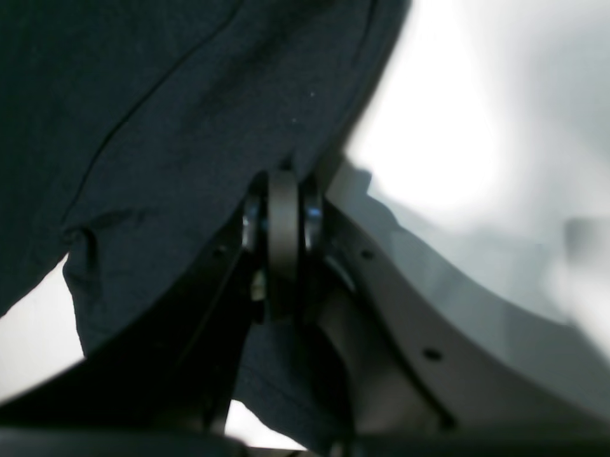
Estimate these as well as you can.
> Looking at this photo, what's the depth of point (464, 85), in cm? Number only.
8.3
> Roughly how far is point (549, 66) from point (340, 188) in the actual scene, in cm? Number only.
5.4
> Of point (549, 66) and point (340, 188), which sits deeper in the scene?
point (340, 188)
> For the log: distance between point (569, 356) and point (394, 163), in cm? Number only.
6.4
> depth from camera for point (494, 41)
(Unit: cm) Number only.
7.8
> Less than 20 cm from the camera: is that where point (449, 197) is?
Yes
